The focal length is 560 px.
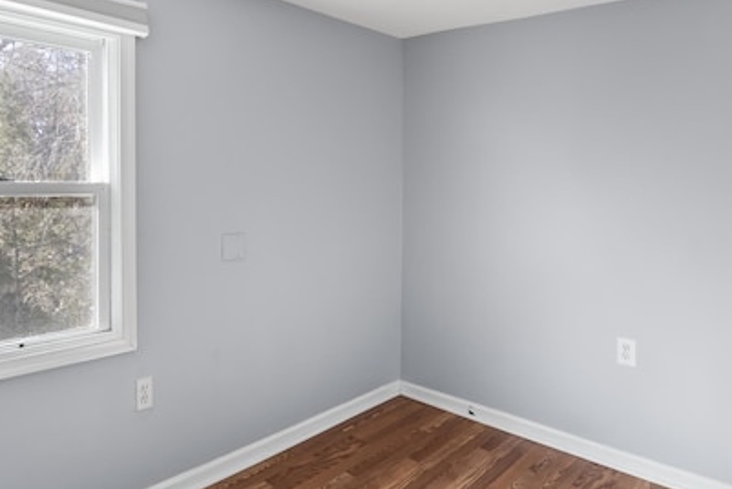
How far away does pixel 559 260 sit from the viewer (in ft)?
9.77

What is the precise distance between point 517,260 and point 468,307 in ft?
1.37

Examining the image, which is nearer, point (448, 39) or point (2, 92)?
point (2, 92)

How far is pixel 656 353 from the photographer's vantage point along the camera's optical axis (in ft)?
8.97

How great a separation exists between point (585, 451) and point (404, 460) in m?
0.91

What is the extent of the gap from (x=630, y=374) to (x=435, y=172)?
1463mm

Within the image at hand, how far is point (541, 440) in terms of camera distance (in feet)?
10.2

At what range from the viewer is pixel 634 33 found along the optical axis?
2.64 m

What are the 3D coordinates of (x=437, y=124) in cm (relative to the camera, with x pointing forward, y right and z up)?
(336, 42, 72)

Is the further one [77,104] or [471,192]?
[471,192]

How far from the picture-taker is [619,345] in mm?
2835

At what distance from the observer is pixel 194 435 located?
8.25 feet

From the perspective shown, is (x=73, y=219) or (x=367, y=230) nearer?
(x=73, y=219)

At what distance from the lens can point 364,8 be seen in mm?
2810

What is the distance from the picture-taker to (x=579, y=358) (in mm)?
2965

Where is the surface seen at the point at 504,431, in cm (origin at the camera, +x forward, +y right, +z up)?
(321, 75, -100)

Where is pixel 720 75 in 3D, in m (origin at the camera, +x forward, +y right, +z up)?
(2.45, 1.52, 0.73)

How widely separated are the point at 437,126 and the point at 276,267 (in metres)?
1.31

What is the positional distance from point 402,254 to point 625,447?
155 cm

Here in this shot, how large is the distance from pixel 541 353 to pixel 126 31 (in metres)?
2.52

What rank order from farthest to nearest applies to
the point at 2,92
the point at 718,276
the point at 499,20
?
the point at 499,20
the point at 718,276
the point at 2,92

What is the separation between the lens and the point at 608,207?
2.81 m

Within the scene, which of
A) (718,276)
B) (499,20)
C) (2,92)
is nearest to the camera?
(2,92)
